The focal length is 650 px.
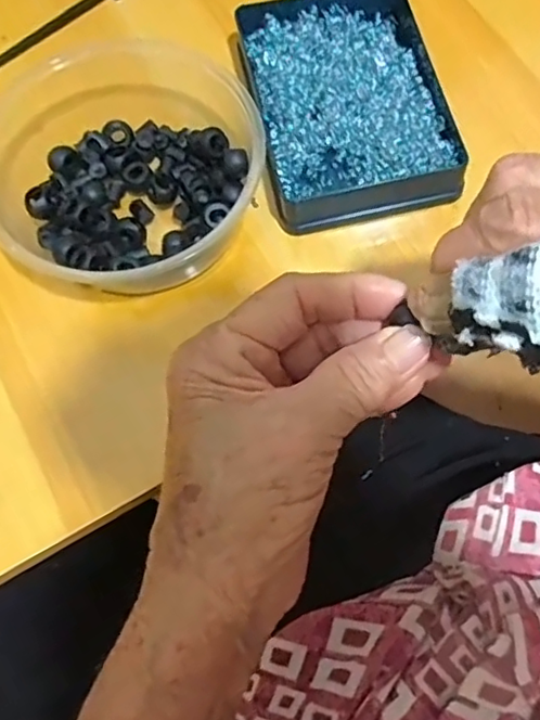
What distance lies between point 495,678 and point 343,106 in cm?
30.8

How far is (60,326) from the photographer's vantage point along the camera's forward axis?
36.6 cm

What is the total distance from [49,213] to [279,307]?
20.6 centimetres

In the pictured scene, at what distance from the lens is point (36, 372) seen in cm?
36.1

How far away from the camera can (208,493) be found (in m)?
0.198

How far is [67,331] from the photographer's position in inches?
14.35

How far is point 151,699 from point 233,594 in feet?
0.125

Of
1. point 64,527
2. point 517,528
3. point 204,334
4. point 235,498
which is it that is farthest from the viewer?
point 64,527

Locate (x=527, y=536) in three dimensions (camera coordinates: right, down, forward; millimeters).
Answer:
(119, 81, 287)

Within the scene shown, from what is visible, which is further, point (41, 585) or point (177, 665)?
point (41, 585)

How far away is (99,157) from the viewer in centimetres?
39.2

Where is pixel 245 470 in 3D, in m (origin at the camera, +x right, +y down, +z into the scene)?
(-0.006, 0.033, 0.197)

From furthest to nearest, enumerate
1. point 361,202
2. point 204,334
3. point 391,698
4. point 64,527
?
point 361,202 → point 64,527 → point 391,698 → point 204,334

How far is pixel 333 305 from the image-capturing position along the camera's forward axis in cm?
22.4

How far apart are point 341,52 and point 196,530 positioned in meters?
0.316

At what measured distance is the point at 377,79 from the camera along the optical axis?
38.3 cm

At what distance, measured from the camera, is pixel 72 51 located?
1.449ft

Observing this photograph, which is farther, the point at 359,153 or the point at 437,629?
the point at 359,153

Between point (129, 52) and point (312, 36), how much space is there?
12.3cm

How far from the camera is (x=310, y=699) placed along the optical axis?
10.51 inches

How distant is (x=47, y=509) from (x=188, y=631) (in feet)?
0.531

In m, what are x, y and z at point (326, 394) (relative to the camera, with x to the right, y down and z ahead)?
(0.019, 0.011, 0.207)

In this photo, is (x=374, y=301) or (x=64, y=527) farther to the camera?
(x=64, y=527)
